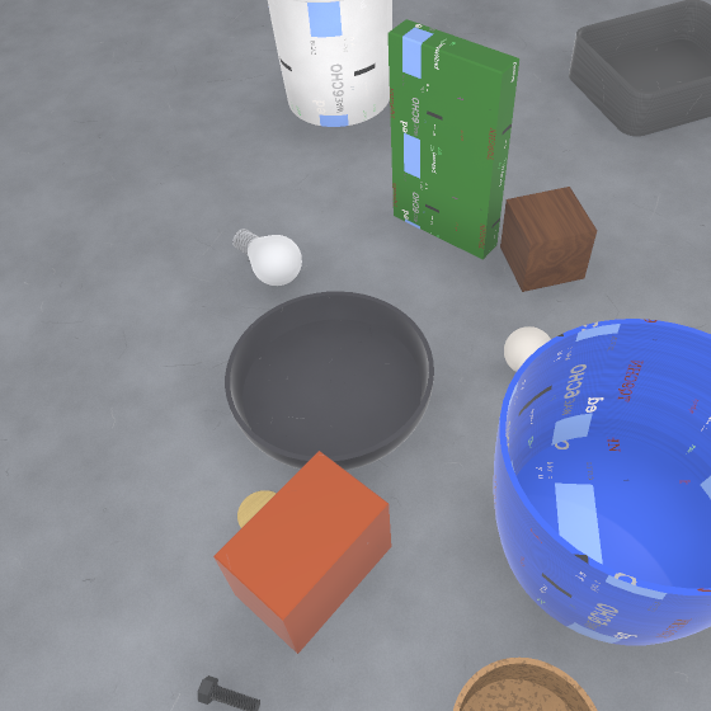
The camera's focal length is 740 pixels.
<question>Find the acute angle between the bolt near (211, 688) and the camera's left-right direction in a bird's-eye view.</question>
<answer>18°</answer>
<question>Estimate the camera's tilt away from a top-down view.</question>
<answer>37°</answer>
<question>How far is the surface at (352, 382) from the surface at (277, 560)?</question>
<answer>13 cm</answer>
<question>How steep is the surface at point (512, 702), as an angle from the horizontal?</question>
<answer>0°</answer>
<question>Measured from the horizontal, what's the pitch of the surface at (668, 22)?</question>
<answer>90°</answer>
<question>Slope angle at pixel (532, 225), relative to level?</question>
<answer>0°</answer>
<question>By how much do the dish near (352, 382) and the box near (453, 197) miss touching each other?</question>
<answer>8 cm</answer>
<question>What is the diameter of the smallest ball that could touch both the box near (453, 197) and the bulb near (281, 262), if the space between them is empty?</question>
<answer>7 cm</answer>
